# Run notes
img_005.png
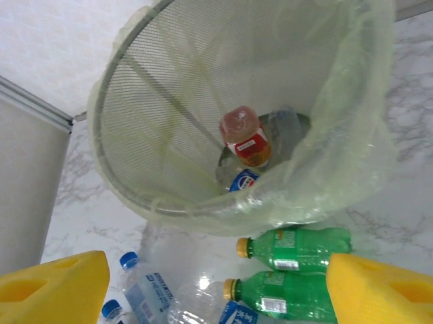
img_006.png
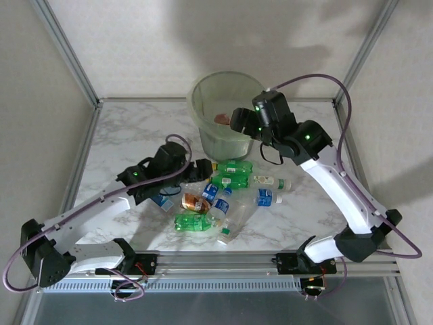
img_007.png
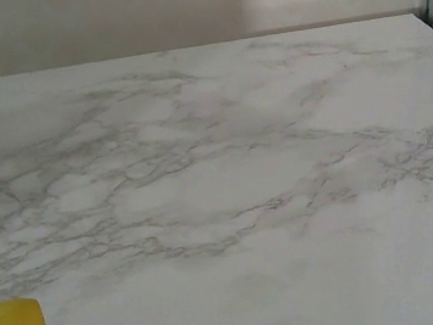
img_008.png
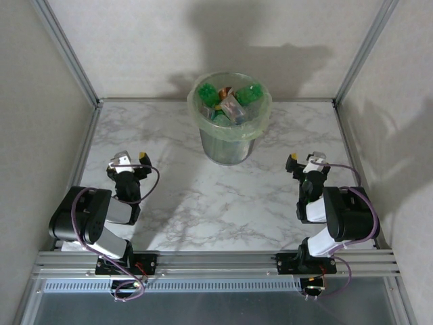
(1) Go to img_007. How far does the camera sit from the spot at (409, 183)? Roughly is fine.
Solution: 10 inches or so.
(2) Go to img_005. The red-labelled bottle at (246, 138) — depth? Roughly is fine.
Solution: About 14 inches.
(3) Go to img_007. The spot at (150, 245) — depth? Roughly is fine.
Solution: Looks like 10 inches.
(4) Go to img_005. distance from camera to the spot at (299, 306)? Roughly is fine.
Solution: Somewhere near 13 inches.
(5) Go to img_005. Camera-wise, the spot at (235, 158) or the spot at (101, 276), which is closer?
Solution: The nearer one is the spot at (101, 276).
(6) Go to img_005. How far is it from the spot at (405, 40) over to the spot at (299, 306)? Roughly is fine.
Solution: I'd say 18 inches.
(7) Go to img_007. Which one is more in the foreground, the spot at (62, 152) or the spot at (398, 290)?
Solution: The spot at (398, 290) is nearer.
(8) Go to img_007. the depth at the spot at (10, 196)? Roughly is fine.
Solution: It's about 12 inches away.
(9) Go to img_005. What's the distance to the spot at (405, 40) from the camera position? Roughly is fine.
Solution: 18 inches or so.
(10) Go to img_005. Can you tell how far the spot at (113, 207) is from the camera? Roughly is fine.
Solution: Around 24 inches.
